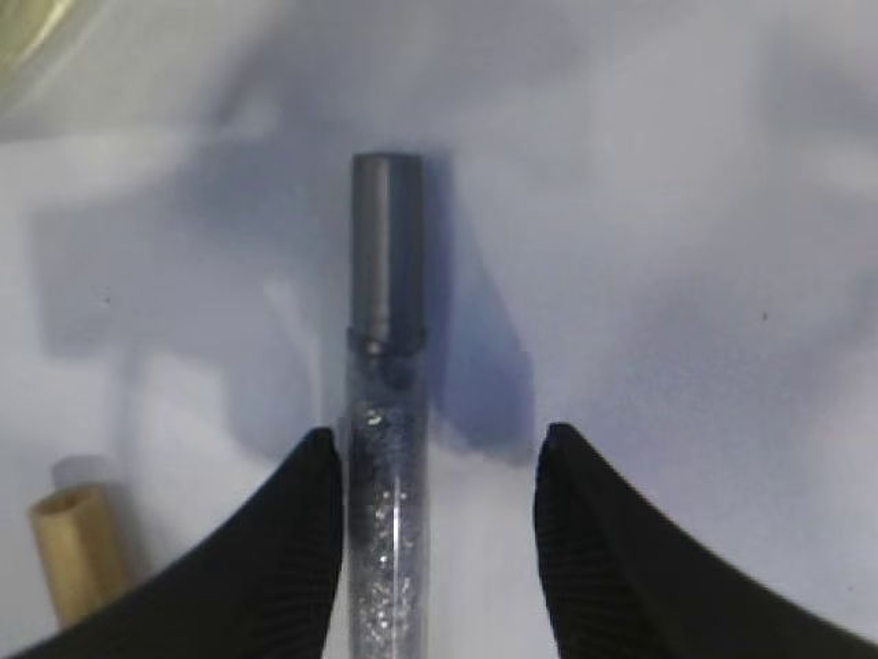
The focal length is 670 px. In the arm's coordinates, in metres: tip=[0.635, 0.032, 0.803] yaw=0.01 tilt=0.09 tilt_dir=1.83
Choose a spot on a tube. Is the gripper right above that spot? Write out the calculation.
Tube: at (387, 345)
Spot straight below the gripper: (435, 436)
Offset right in the picture: about -0.008 m
Offset up in the picture: about 0.020 m
Picture right, in the arm's axes = (cos(yaw), sin(yaw)) = (cos(0.01), sin(0.01)) = (1.000, 0.010)
Picture up, in the arm's axes = (-sin(yaw), cos(yaw)) = (-0.010, 1.000)
Move = offset right * picture right + offset up * picture up = -0.008 * (1.000, 0.010) + 0.020 * (-0.010, 1.000) = (-0.008, 0.020) m
Goal = tip + move = (0.635, 0.032) + (-0.008, 0.020) = (0.627, 0.052) m
Length of the move = sqrt((-0.008)^2 + 0.020^2) = 0.022 m
Lined up (within 0.02 m)? 0.022 >= 0.02, so no
